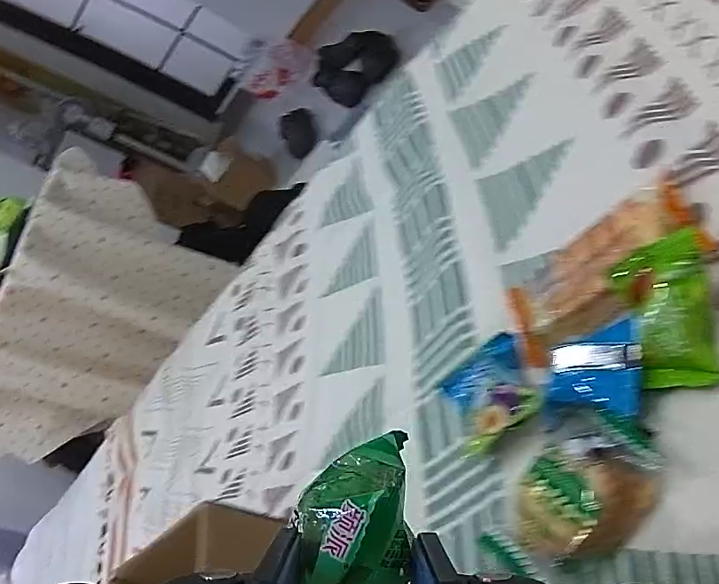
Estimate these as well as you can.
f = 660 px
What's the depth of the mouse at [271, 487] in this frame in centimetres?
Mouse not found
Need the farther of point [532, 21] and the green snack packet at [354, 556] from the camera.
point [532, 21]
